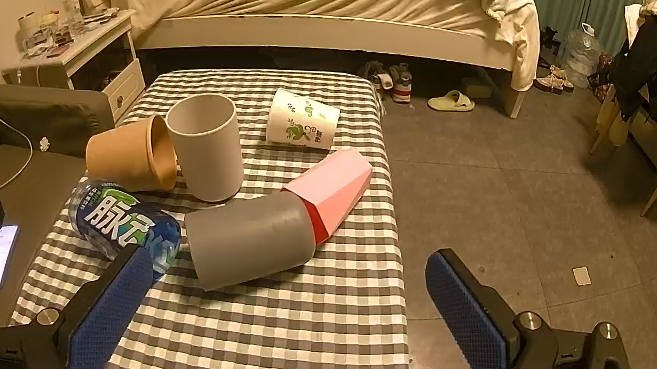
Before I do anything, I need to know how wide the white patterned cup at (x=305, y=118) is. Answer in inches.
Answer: 3.2
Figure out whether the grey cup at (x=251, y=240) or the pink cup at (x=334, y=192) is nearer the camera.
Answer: grey cup
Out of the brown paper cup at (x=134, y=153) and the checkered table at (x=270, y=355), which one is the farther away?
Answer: brown paper cup
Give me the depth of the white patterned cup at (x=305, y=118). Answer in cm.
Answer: 38.6
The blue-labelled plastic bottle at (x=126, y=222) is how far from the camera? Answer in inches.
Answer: 10.0
